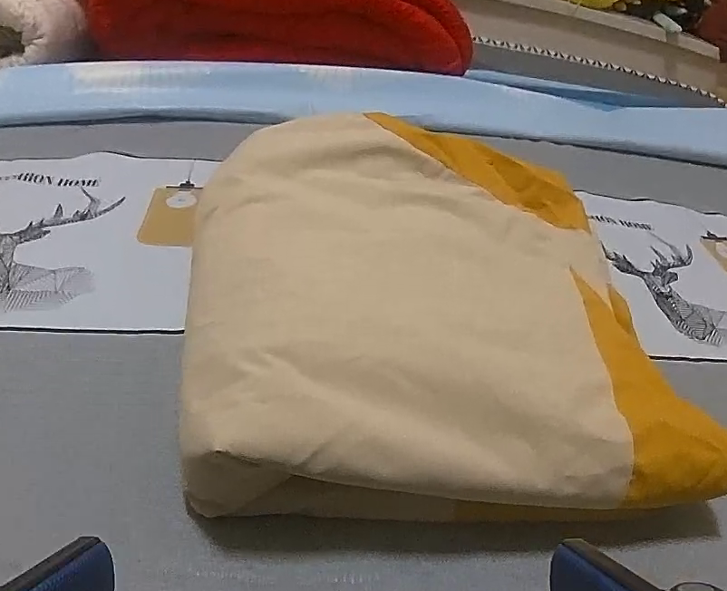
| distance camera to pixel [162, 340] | 46cm. |
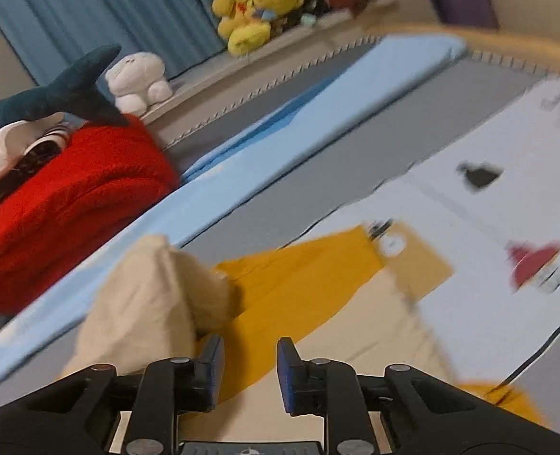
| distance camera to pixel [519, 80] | 56cm. |
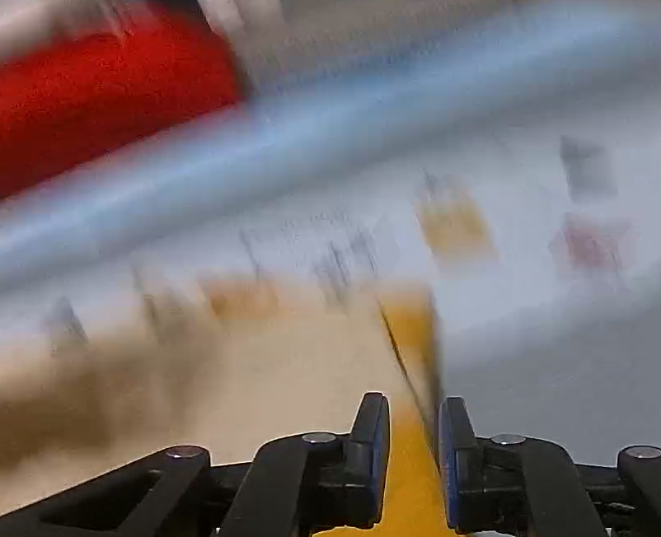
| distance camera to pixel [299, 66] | 141cm. |
